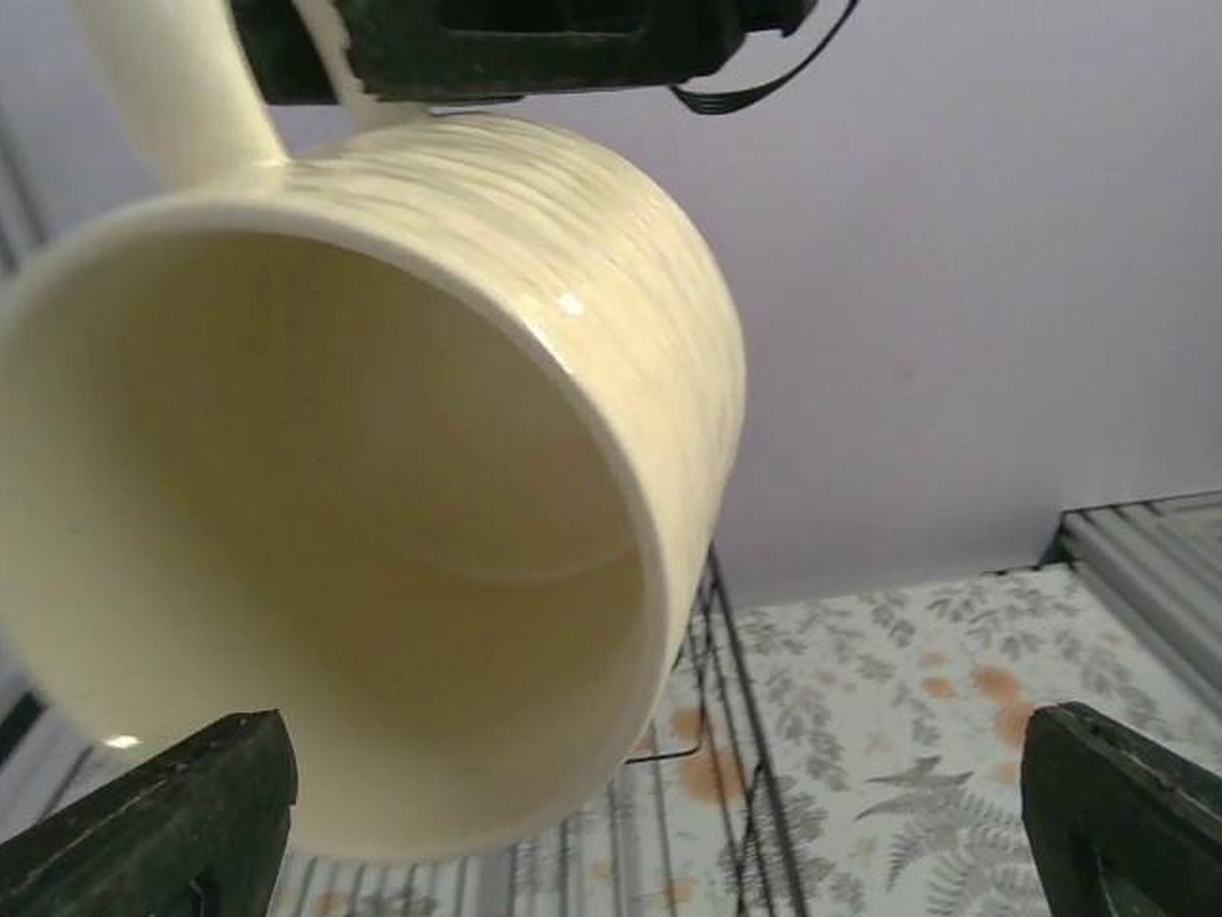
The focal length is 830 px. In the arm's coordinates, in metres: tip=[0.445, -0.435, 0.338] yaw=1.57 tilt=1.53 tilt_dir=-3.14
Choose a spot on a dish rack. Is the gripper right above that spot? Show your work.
Dish rack: pixel (674, 849)
Where the gripper would land: (651, 755)
Error right in the picture: about -0.011 m (measured parallel to the ground, though from here the point appears right of the landing spot)
Error up in the picture: about 0.232 m (measured parallel to the ground, though from here the point appears below the landing spot)
Picture right, in the arm's axes = (cos(yaw), sin(yaw)) = (cos(1.57), sin(1.57)) = (0.001, 1.000)
Picture up, in the arm's axes = (-sin(yaw), cos(yaw)) = (-1.000, 0.001)
Move = error right * picture right + error up * picture up = -0.011 * (0.001, 1.000) + 0.232 * (-1.000, 0.001) = (-0.232, -0.011) m
Goal = tip + move = (0.445, -0.435) + (-0.232, -0.011) = (0.213, -0.446) m
Length of the move = sqrt((-0.232)^2 + (-0.011)^2) = 0.232 m
Lined up (within 0.02 m)? 0.232 >= 0.02, so no
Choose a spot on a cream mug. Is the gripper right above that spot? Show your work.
Cream mug: pixel (354, 396)
Where the gripper would land: (651, 755)
Error right in the picture: about -0.054 m
Error up in the picture: about 0.072 m
Picture right, in the arm's axes = (cos(yaw), sin(yaw)) = (cos(1.57), sin(1.57)) = (0.001, 1.000)
Picture up, in the arm's axes = (-sin(yaw), cos(yaw)) = (-1.000, 0.001)
Move = error right * picture right + error up * picture up = -0.054 * (0.001, 1.000) + 0.072 * (-1.000, 0.001) = (-0.072, -0.054) m
Goal = tip + move = (0.445, -0.435) + (-0.072, -0.054) = (0.373, -0.489) m
Length of the move = sqrt((-0.072)^2 + (-0.054)^2) = 0.090 m
Lined up (within 0.02 m)? 0.090 >= 0.02, so no
